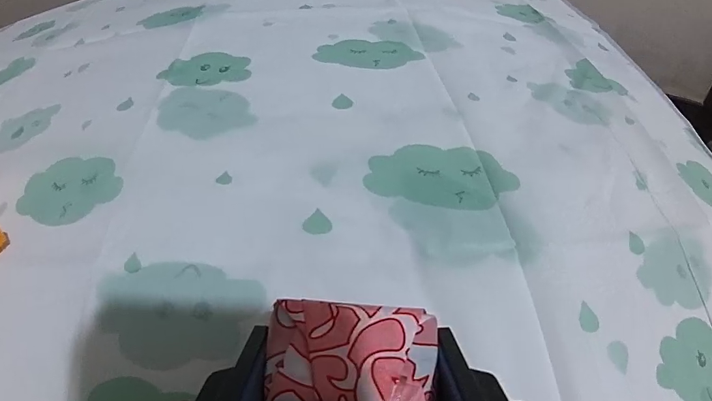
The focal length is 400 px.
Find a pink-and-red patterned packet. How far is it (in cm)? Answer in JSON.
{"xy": [349, 360], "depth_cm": 10.0}
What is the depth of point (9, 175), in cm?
17.5
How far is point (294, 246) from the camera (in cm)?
15.4
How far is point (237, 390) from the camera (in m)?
0.09
